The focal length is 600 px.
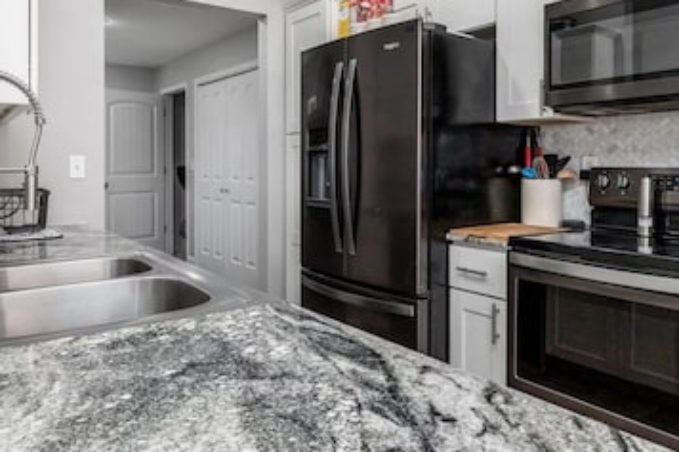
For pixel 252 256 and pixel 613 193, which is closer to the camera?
pixel 613 193

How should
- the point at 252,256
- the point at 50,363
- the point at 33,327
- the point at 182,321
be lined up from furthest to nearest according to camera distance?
1. the point at 252,256
2. the point at 33,327
3. the point at 182,321
4. the point at 50,363

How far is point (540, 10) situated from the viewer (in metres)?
2.44

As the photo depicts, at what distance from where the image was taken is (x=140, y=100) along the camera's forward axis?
680cm

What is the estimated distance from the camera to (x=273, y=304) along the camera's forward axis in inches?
49.3

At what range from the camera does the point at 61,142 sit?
305cm

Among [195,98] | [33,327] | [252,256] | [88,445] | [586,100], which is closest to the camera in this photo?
[88,445]

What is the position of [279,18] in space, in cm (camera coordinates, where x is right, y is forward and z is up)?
(-38, 370, 132)

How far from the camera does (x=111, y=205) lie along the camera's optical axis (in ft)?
21.3

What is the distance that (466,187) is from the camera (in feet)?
8.54

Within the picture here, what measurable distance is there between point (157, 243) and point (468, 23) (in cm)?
504

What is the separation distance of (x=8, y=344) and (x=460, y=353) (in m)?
1.82

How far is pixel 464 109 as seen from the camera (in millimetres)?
2571

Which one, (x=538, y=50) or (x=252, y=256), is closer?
(x=538, y=50)

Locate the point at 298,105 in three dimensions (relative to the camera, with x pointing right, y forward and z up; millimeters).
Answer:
(-243, 3569, 729)

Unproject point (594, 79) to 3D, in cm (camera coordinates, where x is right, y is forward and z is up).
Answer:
(94, 215, 55)

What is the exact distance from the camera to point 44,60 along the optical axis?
2966 millimetres

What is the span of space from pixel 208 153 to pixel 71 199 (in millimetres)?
2756

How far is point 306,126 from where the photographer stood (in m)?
3.13

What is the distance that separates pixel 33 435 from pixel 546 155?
8.38ft

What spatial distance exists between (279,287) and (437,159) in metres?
1.72

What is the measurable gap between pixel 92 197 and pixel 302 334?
245cm

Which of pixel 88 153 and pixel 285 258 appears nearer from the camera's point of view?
pixel 88 153
